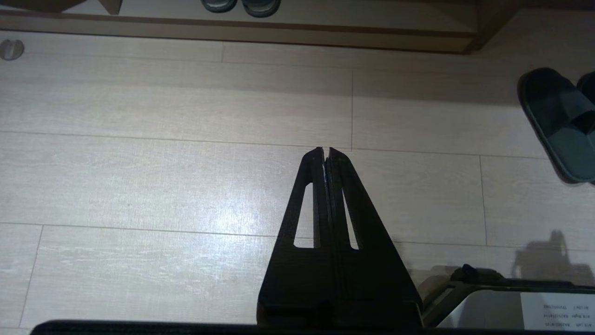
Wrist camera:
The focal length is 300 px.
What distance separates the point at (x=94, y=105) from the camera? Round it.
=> 68 cm
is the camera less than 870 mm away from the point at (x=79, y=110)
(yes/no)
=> yes
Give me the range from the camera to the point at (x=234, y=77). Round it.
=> 70 cm
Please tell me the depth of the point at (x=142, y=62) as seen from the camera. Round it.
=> 71 cm
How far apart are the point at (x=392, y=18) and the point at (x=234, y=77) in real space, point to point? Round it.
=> 37 cm
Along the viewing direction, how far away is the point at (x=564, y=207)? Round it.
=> 65 cm
